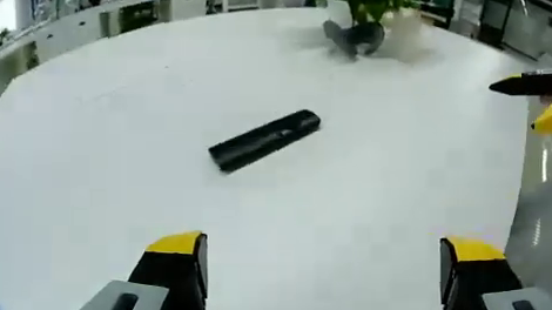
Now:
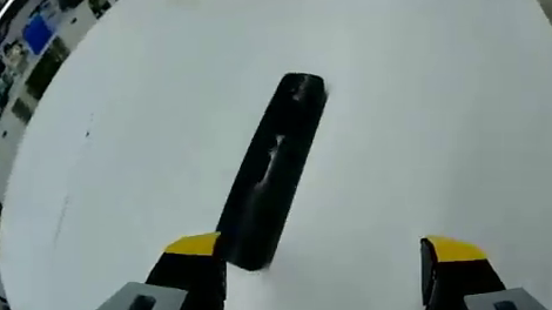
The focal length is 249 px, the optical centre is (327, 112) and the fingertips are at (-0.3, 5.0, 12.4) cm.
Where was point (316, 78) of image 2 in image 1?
[318, 119]
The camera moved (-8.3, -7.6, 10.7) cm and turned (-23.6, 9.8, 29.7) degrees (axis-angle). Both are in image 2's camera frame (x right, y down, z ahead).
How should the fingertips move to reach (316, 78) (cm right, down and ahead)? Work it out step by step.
Same point in image 1: (318, 119)
Lens distortion: small
Corrected for the turn = (318, 119) rotated by (23.6, -9.8, -29.7) degrees = (251, 31)
Shift in x = 251 - 316 = -65 px
Pixels from centre = 251 - 327 = -76 px
Depth = (focal length × move right - pixels from centre × move ahead) / shift = (249 × (-8.3) - (-76) × 10.7) / (-65) = (-2066.7 - (-813.2)) / (-65) = -1253.5 / (-65) = 19.3 cm
Right of the camera = (x - centre x) × depth / focal length = (316 - 327) × 19.3 / 249 = -0.9 cm
Down from the camera = (y - centre y) × depth / focal length = (78 - 112) × 19.3 / 249 = -2.6 cm
From the fingertips = (right, down, depth) - fingertips = (-0.9, -2.6, 19.3) - (-0.3, 5.0, 12.4) = (-0.6, -7.6, 6.9) cm
Between the fingers? no
